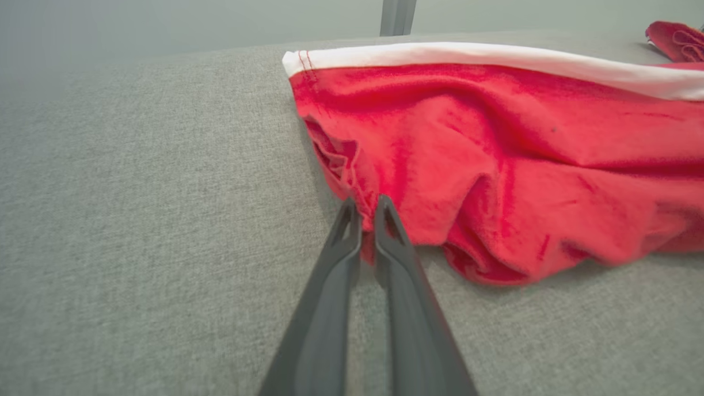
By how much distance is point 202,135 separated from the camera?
168mm

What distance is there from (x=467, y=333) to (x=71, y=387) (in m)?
0.142

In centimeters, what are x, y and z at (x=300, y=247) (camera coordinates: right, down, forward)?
(-2.3, 2.2, 12.6)

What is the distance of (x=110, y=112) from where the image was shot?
182 millimetres

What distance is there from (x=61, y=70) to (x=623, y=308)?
41.1cm

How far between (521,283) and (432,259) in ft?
0.114

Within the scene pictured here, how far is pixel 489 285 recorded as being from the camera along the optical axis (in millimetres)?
119

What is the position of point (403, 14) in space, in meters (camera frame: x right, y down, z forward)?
(0.103, -0.371, 0.549)

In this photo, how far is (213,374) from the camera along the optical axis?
0.319 feet

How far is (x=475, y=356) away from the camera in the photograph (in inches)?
4.10

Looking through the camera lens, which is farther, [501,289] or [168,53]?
[168,53]

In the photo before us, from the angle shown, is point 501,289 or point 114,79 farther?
point 114,79

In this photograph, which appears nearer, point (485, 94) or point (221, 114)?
point (485, 94)

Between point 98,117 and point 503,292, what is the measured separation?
0.257 metres

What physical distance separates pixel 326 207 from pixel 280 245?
0.028m

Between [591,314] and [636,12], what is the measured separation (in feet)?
3.435

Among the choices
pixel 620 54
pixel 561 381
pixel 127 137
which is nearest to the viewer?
pixel 561 381

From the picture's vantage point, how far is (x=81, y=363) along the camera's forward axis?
0.317 ft

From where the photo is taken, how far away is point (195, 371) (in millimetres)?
97

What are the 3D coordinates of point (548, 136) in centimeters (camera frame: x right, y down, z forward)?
(10.3, -3.2, 14.3)

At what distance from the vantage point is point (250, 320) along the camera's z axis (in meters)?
0.108

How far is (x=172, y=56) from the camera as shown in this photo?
24.3 centimetres

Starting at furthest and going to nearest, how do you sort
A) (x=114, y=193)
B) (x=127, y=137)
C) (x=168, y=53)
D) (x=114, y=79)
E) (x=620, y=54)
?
1. (x=168, y=53)
2. (x=620, y=54)
3. (x=114, y=79)
4. (x=127, y=137)
5. (x=114, y=193)
